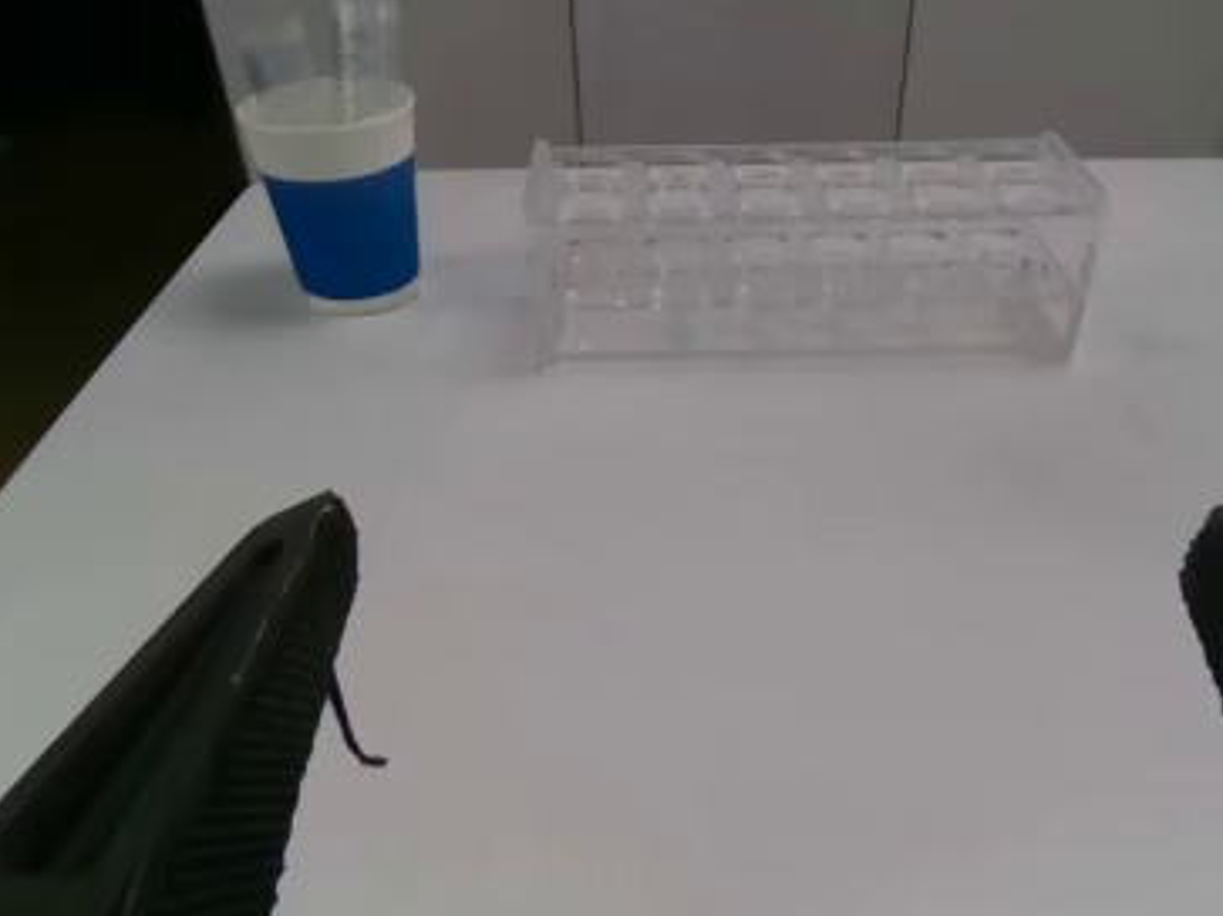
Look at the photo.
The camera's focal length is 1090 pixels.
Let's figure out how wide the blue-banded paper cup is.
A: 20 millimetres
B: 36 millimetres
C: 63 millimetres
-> C: 63 millimetres
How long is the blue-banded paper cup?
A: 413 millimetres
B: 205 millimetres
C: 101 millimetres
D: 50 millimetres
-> C: 101 millimetres
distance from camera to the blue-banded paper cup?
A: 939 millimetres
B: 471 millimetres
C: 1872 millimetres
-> B: 471 millimetres
